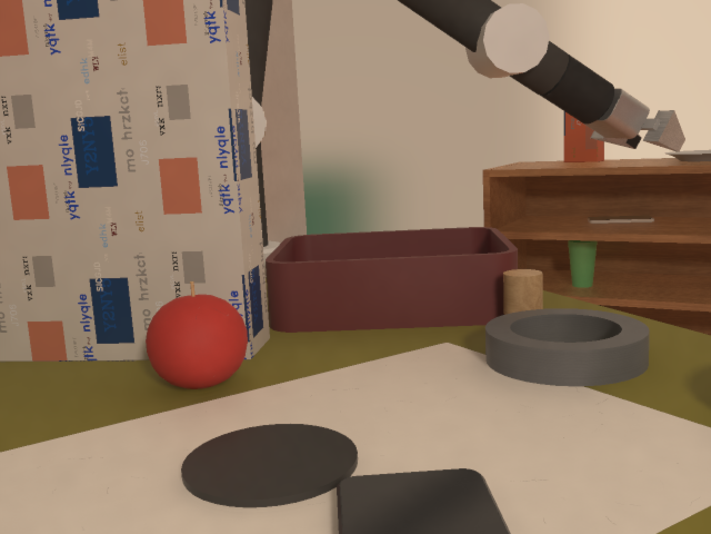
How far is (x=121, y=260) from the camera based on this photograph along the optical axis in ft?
1.891

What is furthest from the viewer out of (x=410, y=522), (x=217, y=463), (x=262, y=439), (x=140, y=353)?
(x=140, y=353)

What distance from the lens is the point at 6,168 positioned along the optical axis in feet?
1.889

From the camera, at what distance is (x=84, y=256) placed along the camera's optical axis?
580mm

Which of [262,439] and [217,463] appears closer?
[217,463]

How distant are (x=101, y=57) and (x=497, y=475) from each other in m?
0.402

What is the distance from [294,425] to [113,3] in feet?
1.082

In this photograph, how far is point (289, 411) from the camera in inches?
18.36

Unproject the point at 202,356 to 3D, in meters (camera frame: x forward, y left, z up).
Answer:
(0.488, 0.099, -0.058)

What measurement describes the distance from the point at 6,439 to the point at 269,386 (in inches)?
6.45

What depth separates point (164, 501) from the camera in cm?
35.9

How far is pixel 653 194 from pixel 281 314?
150.7cm

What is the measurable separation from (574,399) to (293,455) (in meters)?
0.180

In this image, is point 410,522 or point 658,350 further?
point 658,350

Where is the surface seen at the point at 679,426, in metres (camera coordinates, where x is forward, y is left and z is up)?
(0.413, -0.177, -0.087)

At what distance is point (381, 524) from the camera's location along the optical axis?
0.311 meters

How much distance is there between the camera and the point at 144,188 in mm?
563

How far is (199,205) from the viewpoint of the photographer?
22.04 inches

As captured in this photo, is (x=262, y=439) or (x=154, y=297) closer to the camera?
(x=262, y=439)

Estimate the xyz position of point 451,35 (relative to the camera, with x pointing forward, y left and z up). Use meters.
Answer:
(0.866, -0.110, 0.266)

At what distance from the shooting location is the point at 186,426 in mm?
450

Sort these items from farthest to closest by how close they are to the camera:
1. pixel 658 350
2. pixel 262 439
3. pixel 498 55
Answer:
pixel 498 55 → pixel 658 350 → pixel 262 439

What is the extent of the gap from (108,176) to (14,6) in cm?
13.9
